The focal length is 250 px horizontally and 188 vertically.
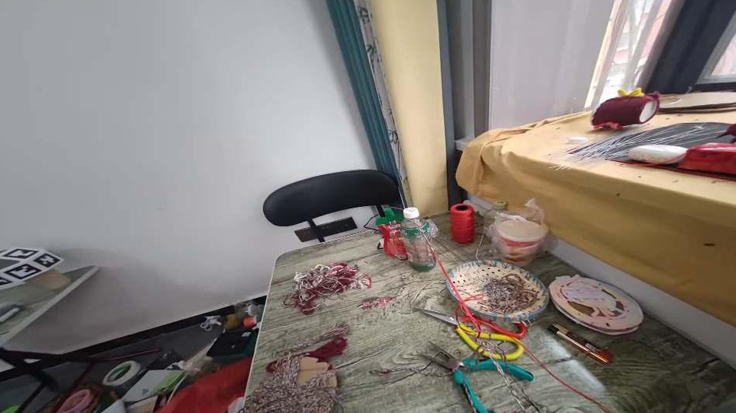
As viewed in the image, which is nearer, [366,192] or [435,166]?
[435,166]

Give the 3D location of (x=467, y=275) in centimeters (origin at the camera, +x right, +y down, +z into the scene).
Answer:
(22.8, 21.0, 52.7)

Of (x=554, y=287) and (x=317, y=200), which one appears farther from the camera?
(x=317, y=200)

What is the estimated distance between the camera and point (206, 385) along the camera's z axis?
0.858 meters

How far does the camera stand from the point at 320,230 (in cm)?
111.2

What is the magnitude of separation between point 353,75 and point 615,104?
2.099 feet

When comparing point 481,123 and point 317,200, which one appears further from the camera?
point 317,200

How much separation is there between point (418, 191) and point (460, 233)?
0.224 meters

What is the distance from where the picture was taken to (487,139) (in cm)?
56.0

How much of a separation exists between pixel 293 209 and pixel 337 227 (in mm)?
304

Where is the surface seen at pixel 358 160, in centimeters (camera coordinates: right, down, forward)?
(-3.4, -24.4, 101.0)

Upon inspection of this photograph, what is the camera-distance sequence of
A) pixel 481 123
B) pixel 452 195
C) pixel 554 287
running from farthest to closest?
pixel 452 195 > pixel 481 123 > pixel 554 287

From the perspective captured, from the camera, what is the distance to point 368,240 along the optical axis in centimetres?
76.3

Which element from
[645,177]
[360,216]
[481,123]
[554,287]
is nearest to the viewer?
[645,177]

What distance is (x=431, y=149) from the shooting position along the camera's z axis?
656mm

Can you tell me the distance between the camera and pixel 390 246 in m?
0.632

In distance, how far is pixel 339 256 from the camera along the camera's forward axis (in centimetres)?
72.5

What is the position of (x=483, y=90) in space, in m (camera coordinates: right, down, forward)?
(0.254, -0.338, 0.531)

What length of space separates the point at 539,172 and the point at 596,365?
1.353 ft

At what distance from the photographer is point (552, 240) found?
1.730 ft

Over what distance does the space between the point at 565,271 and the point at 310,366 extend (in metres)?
0.572

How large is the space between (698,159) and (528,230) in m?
0.243

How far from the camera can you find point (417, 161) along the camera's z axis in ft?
2.236
